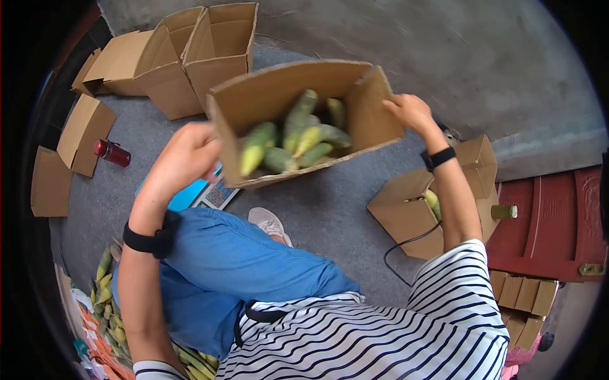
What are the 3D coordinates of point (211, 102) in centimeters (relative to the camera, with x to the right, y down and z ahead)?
(-18.6, -16.4, 27.1)

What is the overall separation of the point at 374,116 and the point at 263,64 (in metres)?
0.648

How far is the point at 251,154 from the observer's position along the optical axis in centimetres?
44.1

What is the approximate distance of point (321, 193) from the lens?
0.754 metres

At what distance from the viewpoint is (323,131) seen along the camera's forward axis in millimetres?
504

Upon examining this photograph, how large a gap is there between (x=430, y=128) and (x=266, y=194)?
58.1 cm

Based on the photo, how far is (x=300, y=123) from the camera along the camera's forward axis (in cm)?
46.6

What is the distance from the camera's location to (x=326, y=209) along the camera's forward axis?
759 mm

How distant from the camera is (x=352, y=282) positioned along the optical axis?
0.428m

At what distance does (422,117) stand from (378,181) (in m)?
0.545

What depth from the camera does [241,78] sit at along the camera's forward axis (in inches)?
11.14

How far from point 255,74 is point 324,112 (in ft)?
0.899

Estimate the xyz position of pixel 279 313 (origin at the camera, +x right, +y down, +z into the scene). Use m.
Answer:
(-0.072, 0.214, 0.310)

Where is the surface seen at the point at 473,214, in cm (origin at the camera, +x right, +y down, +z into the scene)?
(25.3, 2.8, 24.5)

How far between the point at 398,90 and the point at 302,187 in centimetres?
72.8

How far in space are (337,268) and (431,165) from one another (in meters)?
0.292

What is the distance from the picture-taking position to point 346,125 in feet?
1.888

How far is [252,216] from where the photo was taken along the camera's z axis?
669 millimetres
